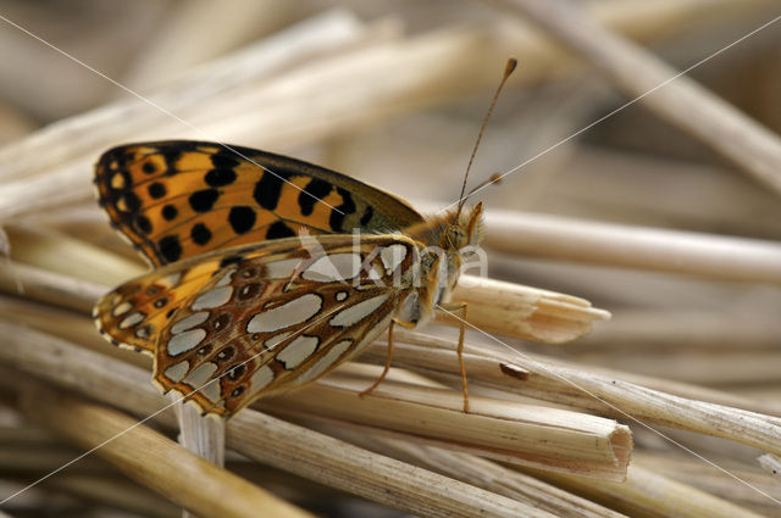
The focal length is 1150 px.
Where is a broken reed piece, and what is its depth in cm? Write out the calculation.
Position in the image: (464, 429)
Edges: (255, 404), (629, 451)
Size in pixels = √((629 - 255)² + (451 - 404)²) = 377 px
Real size ≈ 2.5 cm
Depth = focal length × real size / size in pixels = 1150 × 2.5 / 377 = 7.6 cm
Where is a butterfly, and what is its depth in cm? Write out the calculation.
Position in the image: (269, 268)
Edges: (111, 290), (459, 268)
Size in pixels = √((459 - 111)² + (290 - 268)²) = 349 px
Real size ≈ 2.4 cm
Depth = focal length × real size / size in pixels = 1150 × 2.4 / 349 = 7.9 cm
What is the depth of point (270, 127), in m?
0.104
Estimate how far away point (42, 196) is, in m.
0.089
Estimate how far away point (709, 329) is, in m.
0.110
